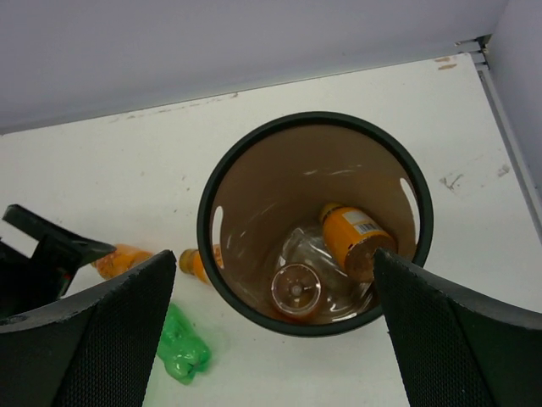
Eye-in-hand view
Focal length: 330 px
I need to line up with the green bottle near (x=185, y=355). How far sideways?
left 4.7 inches
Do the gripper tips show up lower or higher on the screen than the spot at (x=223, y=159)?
lower
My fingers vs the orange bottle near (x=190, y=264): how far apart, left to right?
left 5.1 inches
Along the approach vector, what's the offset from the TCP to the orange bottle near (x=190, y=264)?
roughly 6.9 inches
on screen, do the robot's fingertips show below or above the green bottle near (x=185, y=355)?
above
